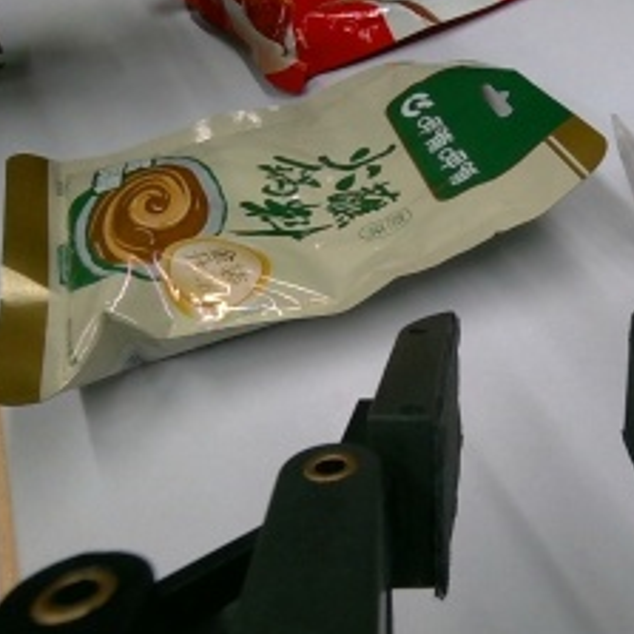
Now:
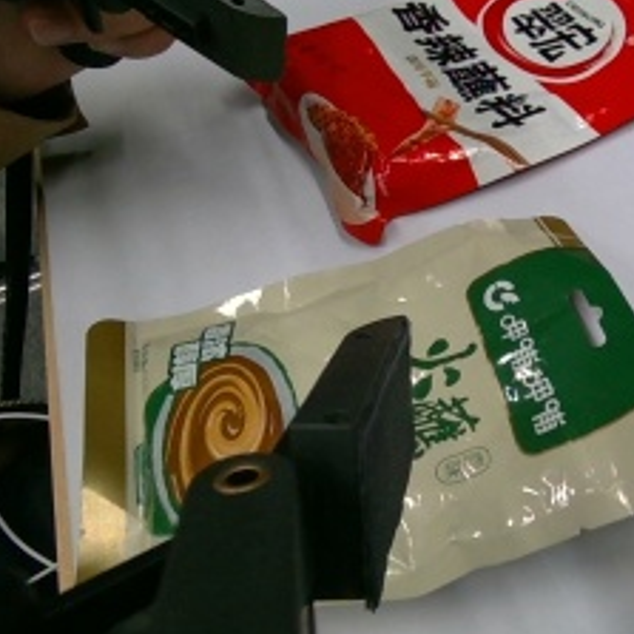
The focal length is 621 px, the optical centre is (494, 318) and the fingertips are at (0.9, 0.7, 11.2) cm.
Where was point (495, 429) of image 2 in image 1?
[415, 194]
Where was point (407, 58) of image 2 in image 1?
out of view
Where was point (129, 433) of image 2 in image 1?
[52, 238]
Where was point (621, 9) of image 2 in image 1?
out of view
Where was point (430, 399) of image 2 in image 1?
[354, 188]
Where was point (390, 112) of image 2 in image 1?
out of view
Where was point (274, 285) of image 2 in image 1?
[201, 123]
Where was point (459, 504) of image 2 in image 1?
[382, 251]
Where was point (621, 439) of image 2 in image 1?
[527, 167]
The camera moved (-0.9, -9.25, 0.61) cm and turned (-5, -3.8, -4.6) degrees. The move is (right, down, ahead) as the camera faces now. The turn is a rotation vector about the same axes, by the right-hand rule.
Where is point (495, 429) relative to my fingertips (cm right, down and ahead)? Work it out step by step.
In image 1: (415, 194)
Lens distortion: small
Corrected for the turn = (415, 194) rotated by (5, 3.8, 4.6) degrees = (468, 133)
Shift in y = 133 − 429 = -296 px
Pixels from centre = 133 − 318 = -185 px
Depth = (focal length × move down − pixels from centre × move ahead) / shift = (621 × (-9.25) − (-185) × 0.61) / (-296) = (-5744.25 − (-112.85)) / (-296) = -5631.4 / (-296) = 19.0 cm
Right of the camera = (x − centre x) × depth / focal length = (495 − 494) × 19.0 / 621 = 0.0 cm
Down from the camera = (y − centre y) × depth / focal length = (429 − 318) × 19.0 / 621 = 3.4 cm
Offset = (right, down, depth) − fingertips = (0.0, 3.4, 19.0) − (0.9, 0.7, 11.2) = (-0.9, 2.7, 7.8) cm
Between the fingers? no
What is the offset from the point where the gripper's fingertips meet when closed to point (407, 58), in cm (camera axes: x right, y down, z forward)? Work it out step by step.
In image 1: out of view, so can't triangulate
Depth ≈ 29.3 cm
Right of the camera = (x − centre x) × depth / focal length = (407 − 494) × 29.3 / 621 = -4.1 cm
Down from the camera = (y − centre y) × depth / focal length = (58 − 318) × 29.3 / 621 = -12.3 cm
Offset = (right, down, depth) − fingertips = (-4.1, -12.3, 29.3) − (0.9, 0.7, 11.2) = (-5.0, -13.0, 18.1) cm
Between the fingers? no
